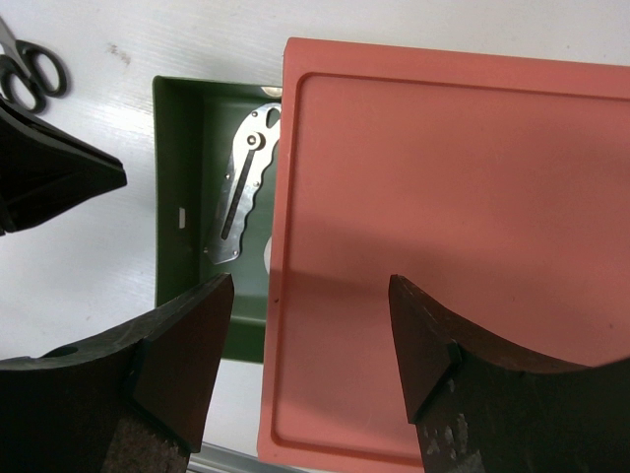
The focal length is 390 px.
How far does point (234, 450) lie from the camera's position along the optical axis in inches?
17.01

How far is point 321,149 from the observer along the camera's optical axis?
15.5 cm

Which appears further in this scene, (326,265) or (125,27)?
(125,27)

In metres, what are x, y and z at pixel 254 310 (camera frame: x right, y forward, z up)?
(-0.058, 0.322, -0.064)

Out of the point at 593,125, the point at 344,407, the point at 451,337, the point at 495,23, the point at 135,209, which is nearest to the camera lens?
the point at 451,337

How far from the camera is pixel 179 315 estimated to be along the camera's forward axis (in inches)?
3.93

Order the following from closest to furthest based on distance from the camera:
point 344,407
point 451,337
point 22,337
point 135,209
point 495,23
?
point 451,337 < point 344,407 < point 495,23 < point 135,209 < point 22,337

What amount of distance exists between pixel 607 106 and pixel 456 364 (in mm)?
126

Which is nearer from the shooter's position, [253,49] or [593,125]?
[593,125]

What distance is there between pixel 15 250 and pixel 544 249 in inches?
19.26

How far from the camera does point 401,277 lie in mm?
140

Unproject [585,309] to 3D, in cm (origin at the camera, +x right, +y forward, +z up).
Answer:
(10.7, 15.7, -3.1)

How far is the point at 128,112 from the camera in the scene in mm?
372

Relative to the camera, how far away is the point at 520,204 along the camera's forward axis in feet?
0.500

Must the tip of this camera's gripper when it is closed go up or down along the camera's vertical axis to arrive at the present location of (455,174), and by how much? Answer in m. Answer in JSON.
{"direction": "up", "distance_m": 0.042}

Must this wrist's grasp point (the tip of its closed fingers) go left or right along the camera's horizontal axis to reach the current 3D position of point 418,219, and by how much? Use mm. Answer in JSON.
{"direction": "right", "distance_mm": 44}

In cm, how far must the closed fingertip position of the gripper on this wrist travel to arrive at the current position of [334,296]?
2.1

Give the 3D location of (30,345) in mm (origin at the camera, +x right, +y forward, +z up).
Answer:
(-328, 427, -125)

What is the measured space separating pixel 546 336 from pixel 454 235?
58 mm

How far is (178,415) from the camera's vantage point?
3.85 inches

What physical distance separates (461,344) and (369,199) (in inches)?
3.36

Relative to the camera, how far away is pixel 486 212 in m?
0.154

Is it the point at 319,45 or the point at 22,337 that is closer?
the point at 319,45

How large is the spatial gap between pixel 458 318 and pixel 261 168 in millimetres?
225

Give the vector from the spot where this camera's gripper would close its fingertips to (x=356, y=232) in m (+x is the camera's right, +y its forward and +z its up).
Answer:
(0.019, 0.011, 0.020)

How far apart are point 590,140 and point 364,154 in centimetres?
8.5

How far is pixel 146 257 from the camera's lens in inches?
15.65
